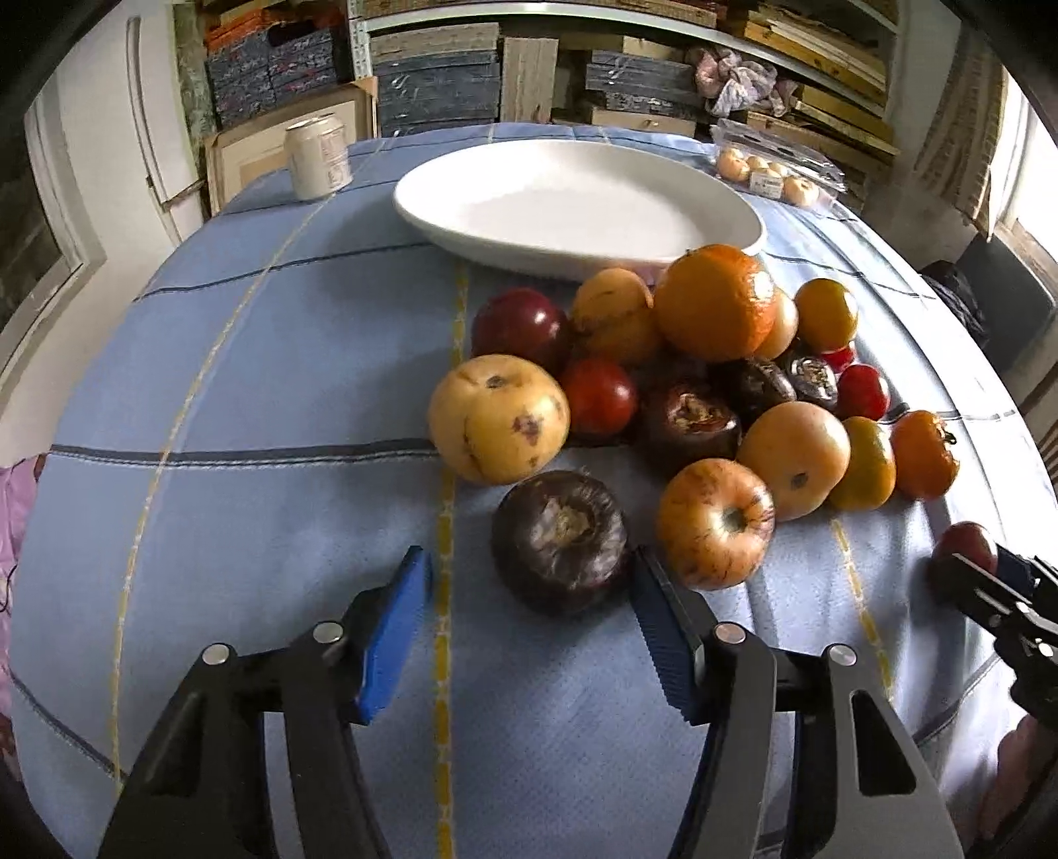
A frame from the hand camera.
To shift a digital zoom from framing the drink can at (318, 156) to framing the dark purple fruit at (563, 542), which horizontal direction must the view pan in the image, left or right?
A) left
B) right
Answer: B
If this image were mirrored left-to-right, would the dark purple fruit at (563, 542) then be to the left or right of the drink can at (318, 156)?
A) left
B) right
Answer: A
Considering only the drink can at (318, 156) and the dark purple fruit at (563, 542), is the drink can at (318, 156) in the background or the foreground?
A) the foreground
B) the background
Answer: B
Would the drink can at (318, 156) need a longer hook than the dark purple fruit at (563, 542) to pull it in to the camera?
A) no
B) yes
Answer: B
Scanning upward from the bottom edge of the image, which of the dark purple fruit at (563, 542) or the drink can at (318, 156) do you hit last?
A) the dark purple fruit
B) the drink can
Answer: B
